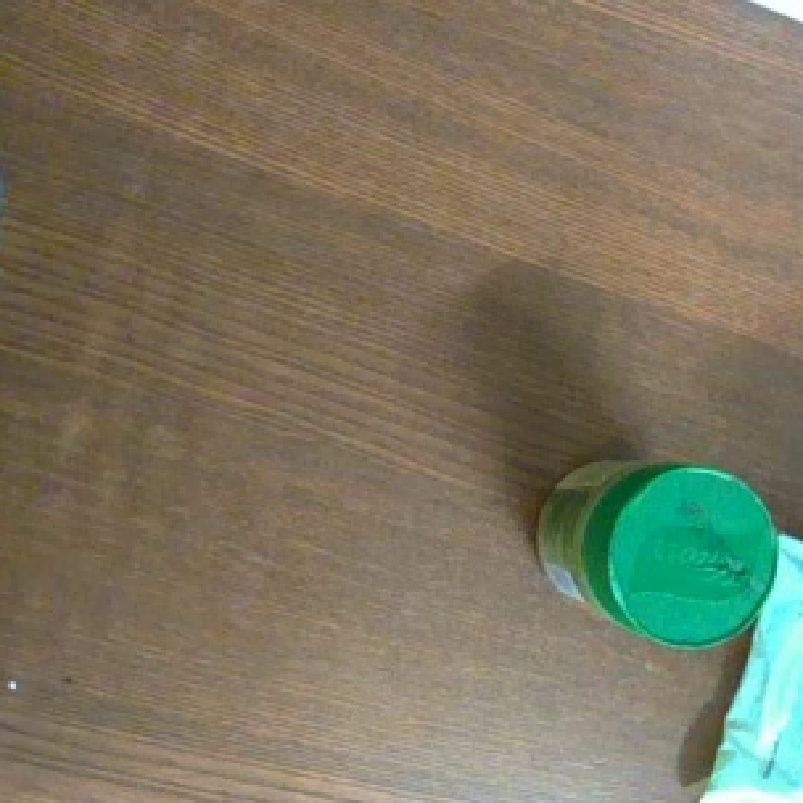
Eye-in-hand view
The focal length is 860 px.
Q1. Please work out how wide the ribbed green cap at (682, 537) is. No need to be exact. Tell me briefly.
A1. About 7 cm across.

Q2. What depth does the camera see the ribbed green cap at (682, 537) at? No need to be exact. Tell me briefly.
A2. Maybe 30 cm.

